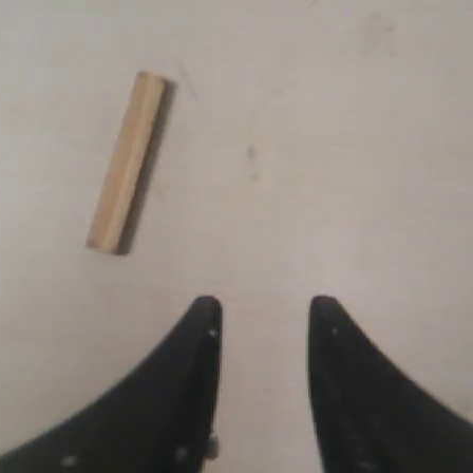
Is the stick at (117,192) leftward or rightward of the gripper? left
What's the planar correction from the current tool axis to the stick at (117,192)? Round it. 3 inches to the left, 1 inch down
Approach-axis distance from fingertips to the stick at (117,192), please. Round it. 7 inches
